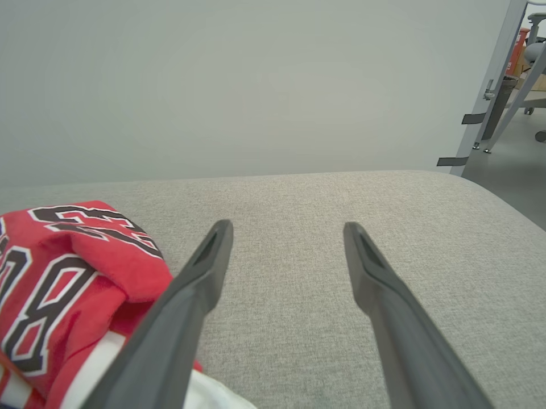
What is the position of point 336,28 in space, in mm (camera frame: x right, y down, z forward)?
(98, -271, 425)

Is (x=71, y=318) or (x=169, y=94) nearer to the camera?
(x=71, y=318)

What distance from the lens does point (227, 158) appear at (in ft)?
1.67

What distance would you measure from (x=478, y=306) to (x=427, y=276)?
0.130ft

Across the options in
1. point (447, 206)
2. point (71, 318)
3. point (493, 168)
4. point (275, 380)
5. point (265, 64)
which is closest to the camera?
point (71, 318)

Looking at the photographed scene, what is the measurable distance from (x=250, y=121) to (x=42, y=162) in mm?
371

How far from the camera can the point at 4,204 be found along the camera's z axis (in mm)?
336

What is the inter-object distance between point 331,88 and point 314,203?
249 millimetres

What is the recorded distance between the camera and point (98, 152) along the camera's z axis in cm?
47.8

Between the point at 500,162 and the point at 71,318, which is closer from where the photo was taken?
the point at 71,318

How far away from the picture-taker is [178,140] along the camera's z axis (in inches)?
18.83

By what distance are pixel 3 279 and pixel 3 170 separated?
1.583 ft

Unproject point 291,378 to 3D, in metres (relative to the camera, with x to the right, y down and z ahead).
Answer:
(0.011, 0.102, 0.163)

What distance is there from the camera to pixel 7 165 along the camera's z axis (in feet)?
1.59

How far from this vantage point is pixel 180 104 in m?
0.45

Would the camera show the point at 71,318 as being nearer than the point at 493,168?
Yes

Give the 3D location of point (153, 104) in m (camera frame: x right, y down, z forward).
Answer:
(-0.188, -0.157, 0.442)

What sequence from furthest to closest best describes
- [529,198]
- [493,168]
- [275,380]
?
1. [493,168]
2. [529,198]
3. [275,380]

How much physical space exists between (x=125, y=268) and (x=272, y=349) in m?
0.10

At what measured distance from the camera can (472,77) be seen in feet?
1.61

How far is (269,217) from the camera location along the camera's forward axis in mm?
299

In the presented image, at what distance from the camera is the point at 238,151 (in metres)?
0.51

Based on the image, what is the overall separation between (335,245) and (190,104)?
0.33 m
